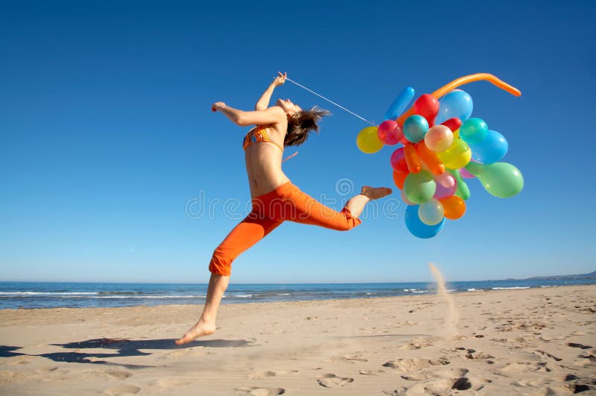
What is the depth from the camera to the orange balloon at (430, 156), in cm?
375.6
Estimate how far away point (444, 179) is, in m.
3.887
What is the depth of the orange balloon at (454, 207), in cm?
405.9
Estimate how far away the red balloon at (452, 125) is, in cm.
377.5
